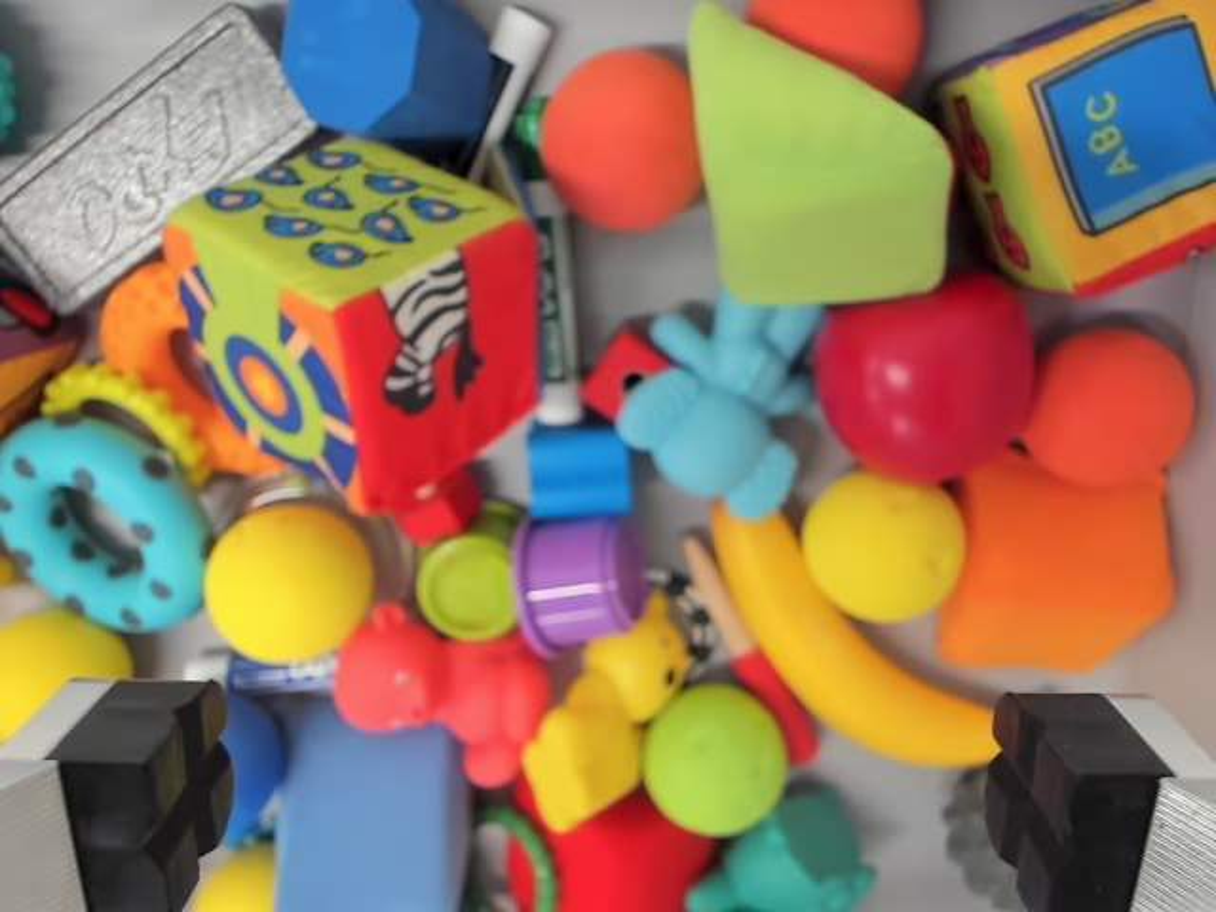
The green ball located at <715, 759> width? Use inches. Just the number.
2.4

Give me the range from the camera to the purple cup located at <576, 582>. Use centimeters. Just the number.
37.0

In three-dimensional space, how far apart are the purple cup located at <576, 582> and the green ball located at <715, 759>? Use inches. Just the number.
3.7

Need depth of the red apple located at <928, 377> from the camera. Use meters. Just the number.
0.329

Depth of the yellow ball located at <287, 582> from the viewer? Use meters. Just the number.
0.363

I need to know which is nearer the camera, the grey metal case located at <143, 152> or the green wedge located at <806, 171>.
green wedge

